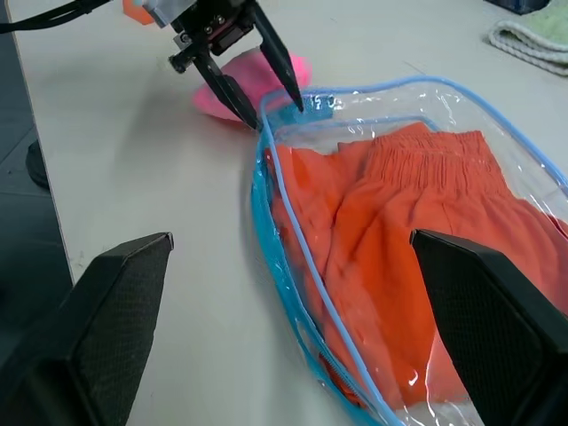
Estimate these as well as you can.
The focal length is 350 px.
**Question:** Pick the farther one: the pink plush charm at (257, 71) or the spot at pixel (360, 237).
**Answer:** the pink plush charm at (257, 71)

